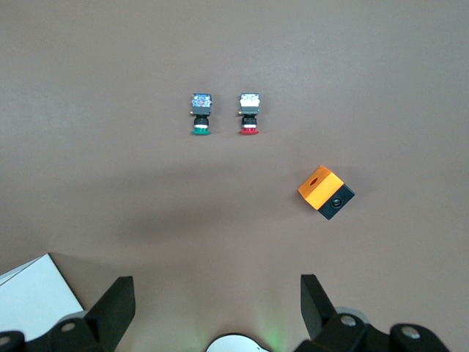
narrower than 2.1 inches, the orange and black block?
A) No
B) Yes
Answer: A)
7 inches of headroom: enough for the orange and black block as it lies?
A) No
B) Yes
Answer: B)
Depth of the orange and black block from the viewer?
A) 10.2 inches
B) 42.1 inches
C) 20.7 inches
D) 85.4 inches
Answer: C)
